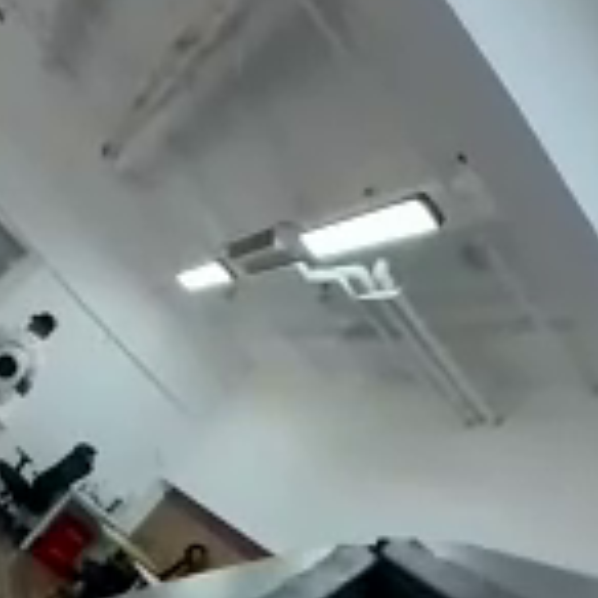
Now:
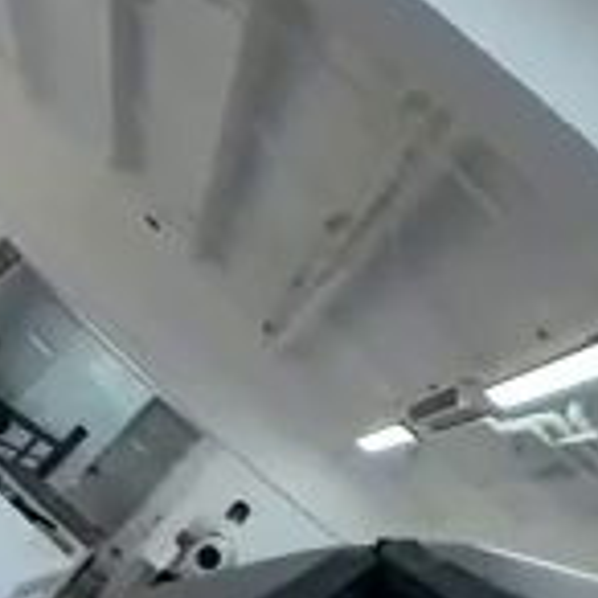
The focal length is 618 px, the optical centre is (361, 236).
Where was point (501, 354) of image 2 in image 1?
[323, 202]
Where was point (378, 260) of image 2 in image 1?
[223, 89]
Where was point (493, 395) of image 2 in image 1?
[308, 241]
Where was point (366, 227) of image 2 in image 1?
[214, 51]
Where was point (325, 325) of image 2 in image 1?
[164, 153]
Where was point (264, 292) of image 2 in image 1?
[107, 110]
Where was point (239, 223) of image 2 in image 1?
[92, 32]
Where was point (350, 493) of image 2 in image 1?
[165, 330]
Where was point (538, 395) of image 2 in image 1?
[350, 247]
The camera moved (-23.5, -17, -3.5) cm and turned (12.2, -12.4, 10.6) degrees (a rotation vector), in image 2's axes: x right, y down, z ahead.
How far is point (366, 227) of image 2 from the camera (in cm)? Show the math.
Match in image 1: (214, 51)
Lens distortion: too large to triangulate
Estimated depth ~ 410.7 cm
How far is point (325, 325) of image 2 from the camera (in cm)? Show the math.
Match in image 1: (164, 153)
Lens distortion: too large to triangulate
Estimated depth ~ 573.2 cm
